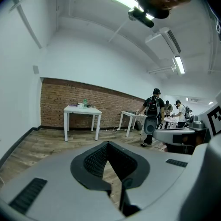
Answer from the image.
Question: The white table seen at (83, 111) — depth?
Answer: Maybe 1.27 m.

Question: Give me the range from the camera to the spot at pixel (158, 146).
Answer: Its depth is about 1.56 m.

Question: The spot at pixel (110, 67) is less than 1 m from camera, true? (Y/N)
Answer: N

